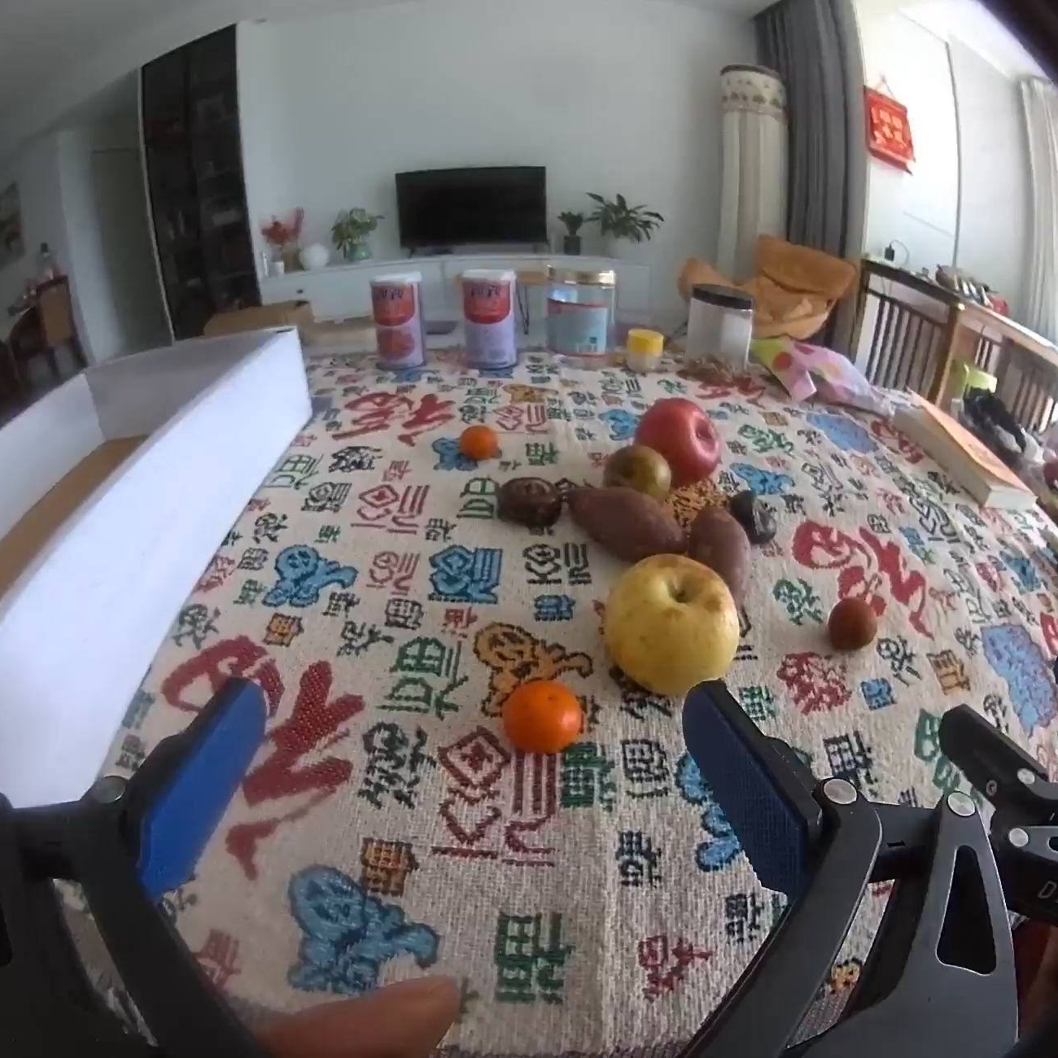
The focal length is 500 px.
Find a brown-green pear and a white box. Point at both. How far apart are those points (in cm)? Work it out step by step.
Brown-green pear: pixel (636, 470), depth: about 31.7 cm
White box: pixel (72, 562), depth: about 18.3 cm
Difference in the image plane: about 30.2 cm
Depth difference = 31.7 - 18.3 = 13.4 cm
Total distance = sqrt(difference in the image plane^2 + depth difference^2) = sqrt(30.2^2 + 13.4^2) = 33.0 cm
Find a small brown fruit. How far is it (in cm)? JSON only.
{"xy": [851, 623], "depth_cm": 21.9}
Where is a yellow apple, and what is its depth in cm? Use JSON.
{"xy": [672, 625], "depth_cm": 20.0}
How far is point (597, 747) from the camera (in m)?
0.203
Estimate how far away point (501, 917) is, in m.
0.147
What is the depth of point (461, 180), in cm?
234.2
